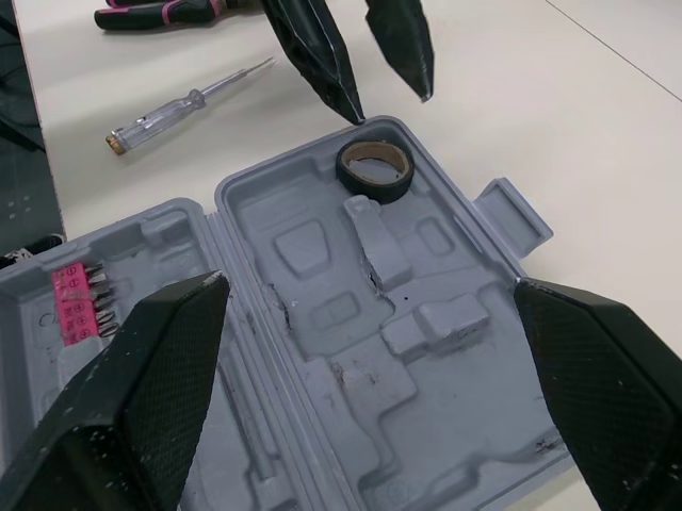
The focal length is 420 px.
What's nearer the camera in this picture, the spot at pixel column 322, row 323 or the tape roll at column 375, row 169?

The spot at pixel column 322, row 323.

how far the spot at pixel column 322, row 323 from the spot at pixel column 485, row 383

Approx. 8.3 centimeters.

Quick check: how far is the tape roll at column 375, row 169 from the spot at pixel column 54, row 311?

Approx. 19.3 centimeters.

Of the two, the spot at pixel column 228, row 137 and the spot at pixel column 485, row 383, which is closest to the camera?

The spot at pixel column 485, row 383.

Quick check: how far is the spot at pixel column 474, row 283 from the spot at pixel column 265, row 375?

Approx. 11.1 centimeters.

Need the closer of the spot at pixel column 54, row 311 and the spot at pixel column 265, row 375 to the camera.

The spot at pixel column 265, row 375.

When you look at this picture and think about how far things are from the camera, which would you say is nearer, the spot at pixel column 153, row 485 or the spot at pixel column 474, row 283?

The spot at pixel column 153, row 485.

